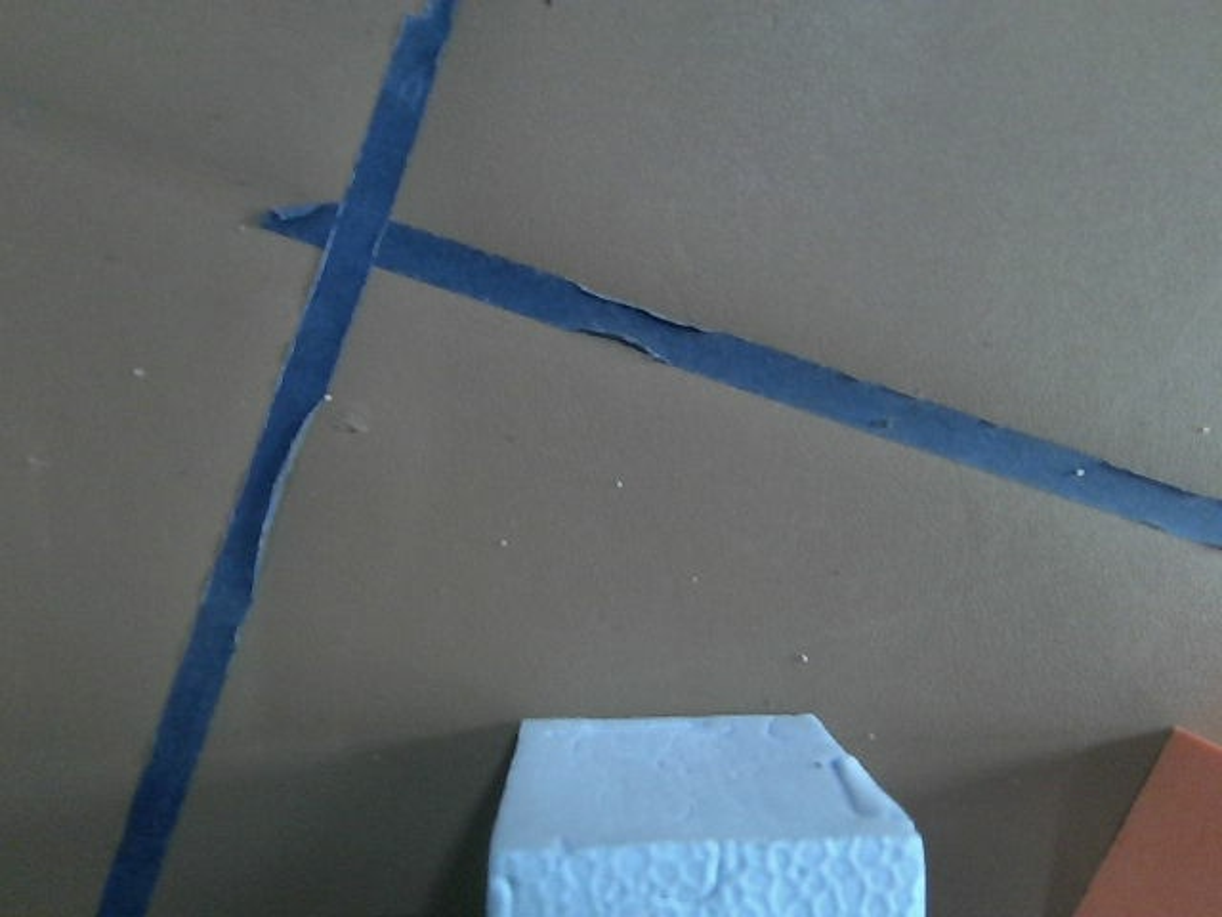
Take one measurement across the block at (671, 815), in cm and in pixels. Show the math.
Physical size ≈ 5.9 cm
Opposite edges: (499, 815), (904, 815)
Size in the image = 904 - 499 = 405 px
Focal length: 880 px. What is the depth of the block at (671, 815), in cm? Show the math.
Depth = focal length · physical size / size in the image = 880 · 5.9 / 405 = 12.8 cm
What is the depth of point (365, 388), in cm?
17.7
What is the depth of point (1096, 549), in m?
0.181
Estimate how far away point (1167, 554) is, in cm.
18.1
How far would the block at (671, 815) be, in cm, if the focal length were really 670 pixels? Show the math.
Depth = focal length · physical size / size in the image = 670 · 5.9 / 405 = 9.8 cm
